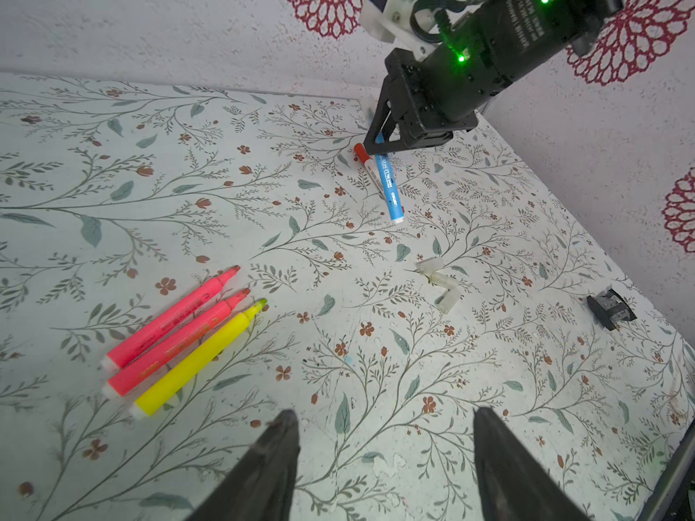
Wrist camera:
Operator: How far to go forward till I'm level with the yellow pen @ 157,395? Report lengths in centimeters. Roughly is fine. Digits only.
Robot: 9
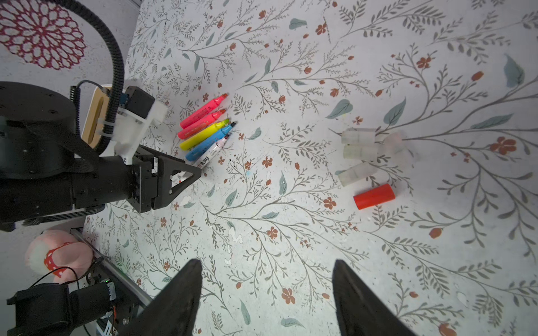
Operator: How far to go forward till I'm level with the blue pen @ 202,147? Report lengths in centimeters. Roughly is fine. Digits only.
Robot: 26
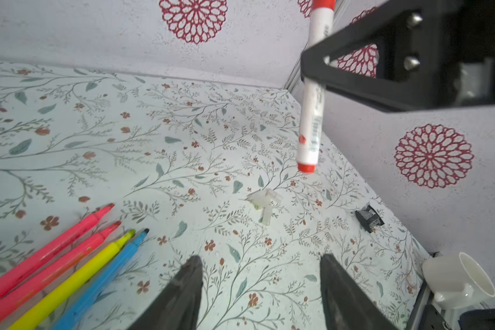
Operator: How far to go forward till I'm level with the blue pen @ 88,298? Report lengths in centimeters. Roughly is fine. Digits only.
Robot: 6
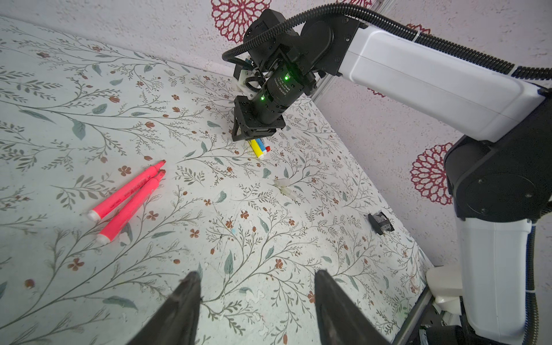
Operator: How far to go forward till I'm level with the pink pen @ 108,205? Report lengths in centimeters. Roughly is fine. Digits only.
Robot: 14
